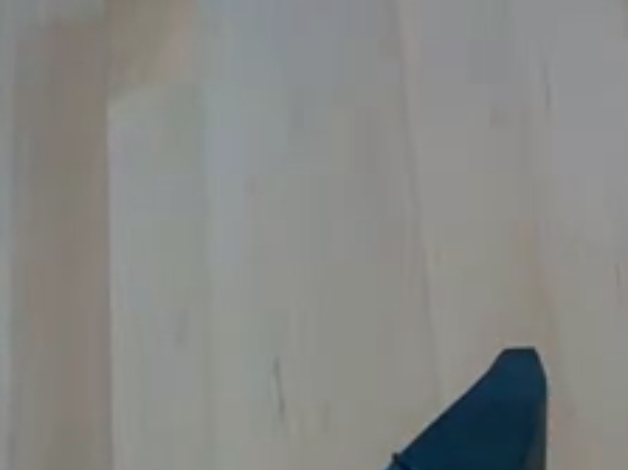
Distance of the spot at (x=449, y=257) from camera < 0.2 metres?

nope

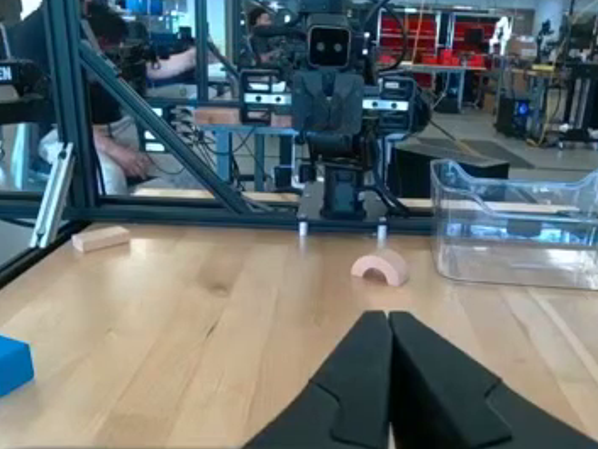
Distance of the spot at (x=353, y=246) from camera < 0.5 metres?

nope

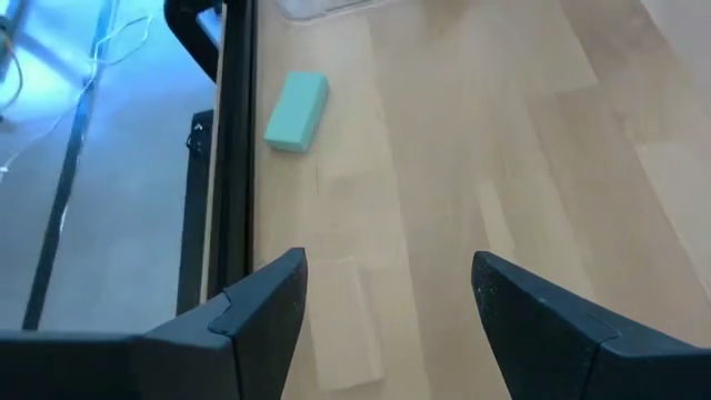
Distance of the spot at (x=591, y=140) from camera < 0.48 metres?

yep

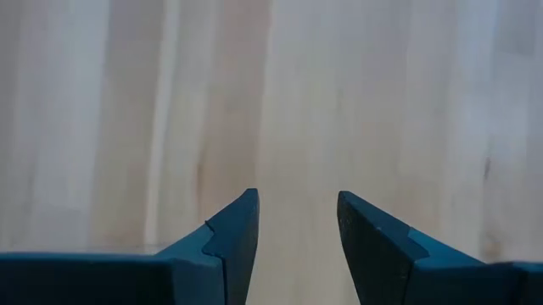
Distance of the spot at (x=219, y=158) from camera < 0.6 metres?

yep

